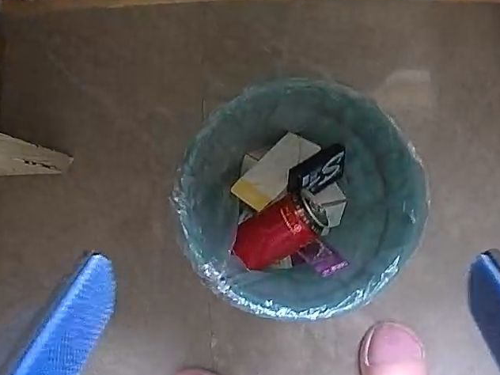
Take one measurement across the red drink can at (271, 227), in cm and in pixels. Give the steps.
Real size ≈ 6.3 cm
Opposite edges: (260, 211), (289, 255)
Size in pixels = √((289 - 260)² + (255 - 211)²) = 53 px
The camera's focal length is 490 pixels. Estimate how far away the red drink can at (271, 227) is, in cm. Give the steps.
Depth = focal length · real size / size in pixels = 490 · 6.3 / 53 = 58.2 cm
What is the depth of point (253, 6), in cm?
79.0
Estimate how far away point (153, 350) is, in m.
0.69
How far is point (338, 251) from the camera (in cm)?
60.3
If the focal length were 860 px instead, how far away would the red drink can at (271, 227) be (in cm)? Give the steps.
Depth = focal length · real size / size in pixels = 860 · 6.3 / 53 = 102.2 cm
